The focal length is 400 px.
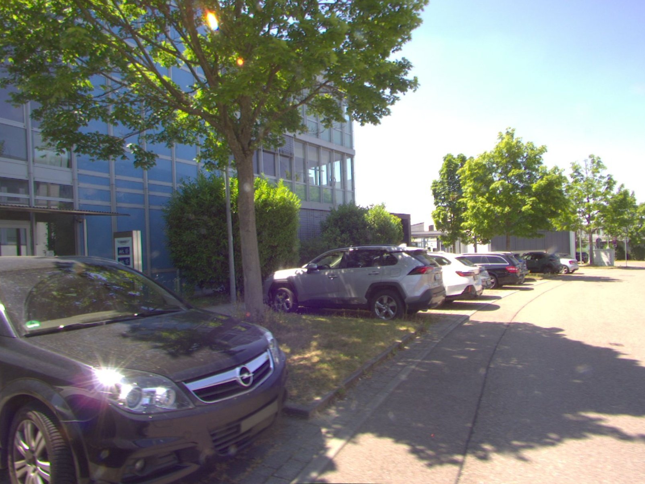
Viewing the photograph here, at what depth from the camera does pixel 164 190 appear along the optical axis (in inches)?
595

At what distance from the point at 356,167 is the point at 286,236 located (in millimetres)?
13268

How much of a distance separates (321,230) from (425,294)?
13171 mm

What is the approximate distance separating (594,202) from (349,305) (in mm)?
33644

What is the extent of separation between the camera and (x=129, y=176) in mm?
13948

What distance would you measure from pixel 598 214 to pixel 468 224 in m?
16.4

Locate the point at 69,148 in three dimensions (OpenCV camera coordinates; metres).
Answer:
(-4.64, -1.65, 7.47)

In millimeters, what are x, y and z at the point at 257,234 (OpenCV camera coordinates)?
(-1125, -118, 6902)

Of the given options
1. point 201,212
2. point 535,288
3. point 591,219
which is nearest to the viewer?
point 201,212

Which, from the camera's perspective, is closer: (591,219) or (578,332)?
(578,332)

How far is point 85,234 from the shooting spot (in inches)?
425

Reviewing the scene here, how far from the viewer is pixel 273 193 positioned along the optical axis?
13334 mm

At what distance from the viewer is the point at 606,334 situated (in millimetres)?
7395

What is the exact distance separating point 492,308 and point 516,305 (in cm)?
143

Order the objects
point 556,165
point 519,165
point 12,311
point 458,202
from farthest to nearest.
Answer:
point 458,202 > point 519,165 > point 556,165 > point 12,311

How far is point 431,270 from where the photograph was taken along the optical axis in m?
8.37

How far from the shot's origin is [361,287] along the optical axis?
8.71 meters

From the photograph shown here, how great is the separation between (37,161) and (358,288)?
985cm

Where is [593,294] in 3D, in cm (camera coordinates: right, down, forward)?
(1040, 194, 1481)

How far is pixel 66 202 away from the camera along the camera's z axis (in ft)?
41.4

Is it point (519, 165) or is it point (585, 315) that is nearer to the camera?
point (585, 315)

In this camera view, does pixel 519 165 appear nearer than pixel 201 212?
No

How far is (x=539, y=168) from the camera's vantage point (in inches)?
903
